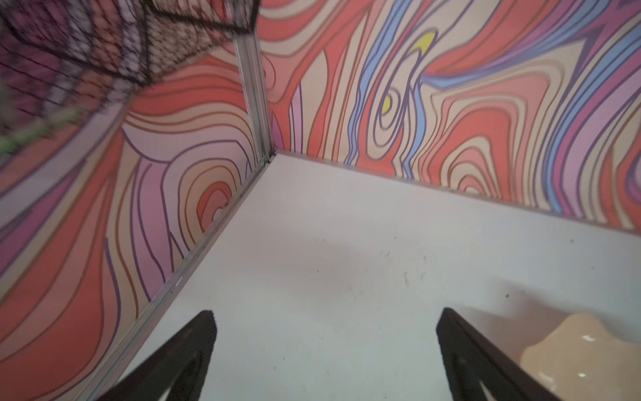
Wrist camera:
Looking through the camera, pixel <571, 220> is about 0.434 m away.
Pixel <565, 322> is at a depth of 0.247 m.
In camera coordinates, pixel <377, 173> has a depth of 0.515 m.
Of pixel <299, 30> and pixel <101, 162>, the one sitting further away is pixel <299, 30>.
Looking through the camera, pixel <517, 27> is about 0.318 m away.
